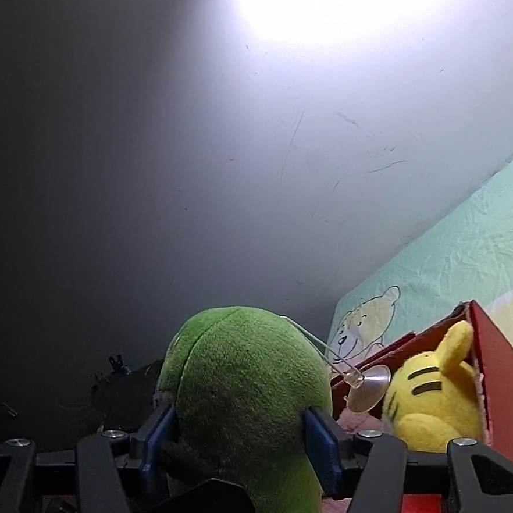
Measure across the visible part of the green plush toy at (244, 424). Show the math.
Real span ≈ 6.1 cm
Edge pixels: (244, 307), (244, 489)
Span in the image = 489 - 307 = 182 px
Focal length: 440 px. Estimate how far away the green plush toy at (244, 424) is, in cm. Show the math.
Distance = focal length × real span / span in the image = 440 × 6.1 / 182 = 14.7 cm
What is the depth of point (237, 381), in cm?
13.4
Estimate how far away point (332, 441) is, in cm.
10.6
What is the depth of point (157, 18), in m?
0.58
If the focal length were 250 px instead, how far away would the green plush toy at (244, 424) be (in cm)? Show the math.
Distance = focal length × real span / span in the image = 250 × 6.1 / 182 = 8.4 cm
